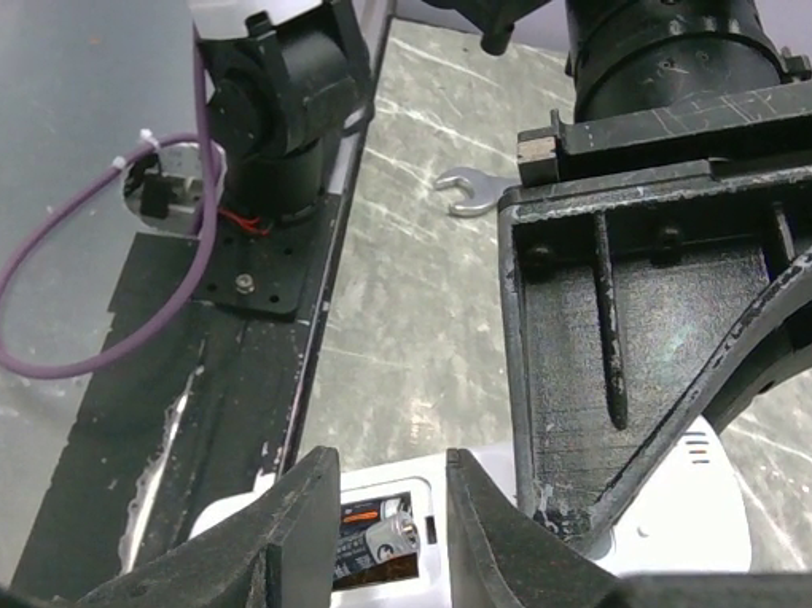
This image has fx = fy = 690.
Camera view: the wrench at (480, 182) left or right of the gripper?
right
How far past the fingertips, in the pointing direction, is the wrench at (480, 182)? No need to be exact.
38 centimeters
